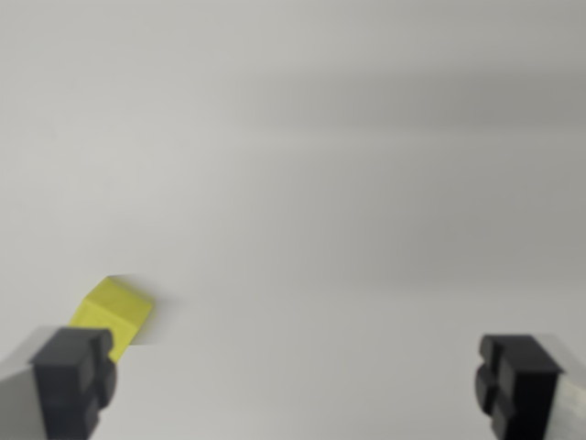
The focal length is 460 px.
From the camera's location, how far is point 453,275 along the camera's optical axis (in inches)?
18.68

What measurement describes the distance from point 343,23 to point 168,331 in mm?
342

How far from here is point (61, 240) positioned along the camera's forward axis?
0.449m

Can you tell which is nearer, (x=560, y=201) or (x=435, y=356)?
(x=560, y=201)

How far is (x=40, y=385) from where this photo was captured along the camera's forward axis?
88 millimetres

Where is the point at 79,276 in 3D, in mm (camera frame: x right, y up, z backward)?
(-217, -54, -458)

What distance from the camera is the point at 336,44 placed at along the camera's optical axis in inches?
16.52

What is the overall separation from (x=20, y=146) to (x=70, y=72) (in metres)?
0.082

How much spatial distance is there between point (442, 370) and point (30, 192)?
0.450 metres

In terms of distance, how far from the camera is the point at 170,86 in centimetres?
42.2

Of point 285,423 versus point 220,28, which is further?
point 285,423

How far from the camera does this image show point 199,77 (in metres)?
0.421

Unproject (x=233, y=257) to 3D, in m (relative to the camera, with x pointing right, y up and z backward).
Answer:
(-0.067, -0.035, -0.460)

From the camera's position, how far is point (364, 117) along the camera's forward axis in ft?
1.428

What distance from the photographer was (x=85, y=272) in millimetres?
457

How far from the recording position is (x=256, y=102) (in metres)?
0.428

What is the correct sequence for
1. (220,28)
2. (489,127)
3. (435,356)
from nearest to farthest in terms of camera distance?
(220,28) < (489,127) < (435,356)

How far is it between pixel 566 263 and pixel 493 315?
3.55 inches

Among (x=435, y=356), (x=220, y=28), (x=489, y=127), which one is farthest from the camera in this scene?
(x=435, y=356)

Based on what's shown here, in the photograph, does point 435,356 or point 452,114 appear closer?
point 452,114

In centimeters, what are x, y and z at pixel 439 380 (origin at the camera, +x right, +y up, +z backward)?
(15.0, -17.1, -50.1)

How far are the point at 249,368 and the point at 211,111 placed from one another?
0.264 meters

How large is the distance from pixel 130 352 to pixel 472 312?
35.6 centimetres
